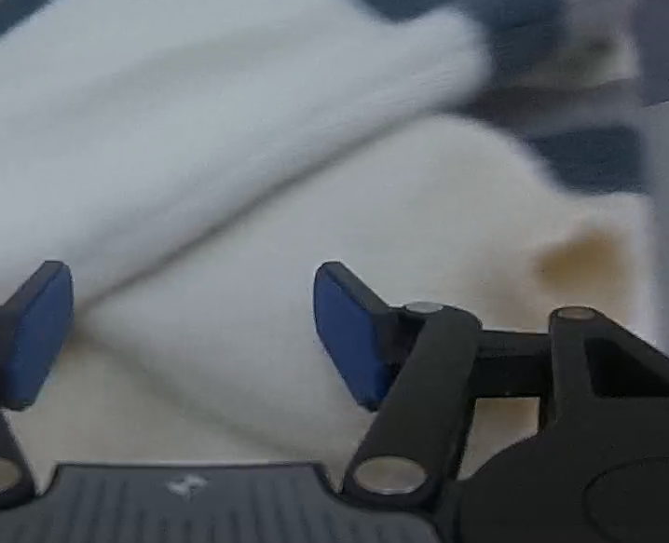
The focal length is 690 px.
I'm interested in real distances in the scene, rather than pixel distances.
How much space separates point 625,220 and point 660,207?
2.7 cm

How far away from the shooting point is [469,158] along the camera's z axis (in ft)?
0.665

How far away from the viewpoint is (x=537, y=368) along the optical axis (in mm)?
90

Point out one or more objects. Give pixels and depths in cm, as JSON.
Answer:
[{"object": "sweater", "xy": [180, 114], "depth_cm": 22.4}]

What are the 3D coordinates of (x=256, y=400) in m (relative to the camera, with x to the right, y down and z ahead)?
(-0.020, 0.035, 0.185)

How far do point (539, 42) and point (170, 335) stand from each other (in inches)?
5.77

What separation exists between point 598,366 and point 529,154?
153mm

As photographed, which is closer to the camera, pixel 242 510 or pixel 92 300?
pixel 242 510

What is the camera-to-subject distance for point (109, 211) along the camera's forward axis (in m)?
0.199

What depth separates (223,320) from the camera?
0.192m

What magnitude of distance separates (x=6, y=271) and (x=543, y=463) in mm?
175

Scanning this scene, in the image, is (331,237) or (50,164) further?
(50,164)

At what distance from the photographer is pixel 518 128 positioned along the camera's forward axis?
0.770 ft

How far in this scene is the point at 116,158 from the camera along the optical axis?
0.216 metres

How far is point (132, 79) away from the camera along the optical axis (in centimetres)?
24.3

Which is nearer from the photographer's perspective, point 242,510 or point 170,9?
point 242,510

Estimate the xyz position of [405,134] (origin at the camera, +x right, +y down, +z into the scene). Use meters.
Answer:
(0.022, -0.040, 0.204)

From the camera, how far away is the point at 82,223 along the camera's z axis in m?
0.198
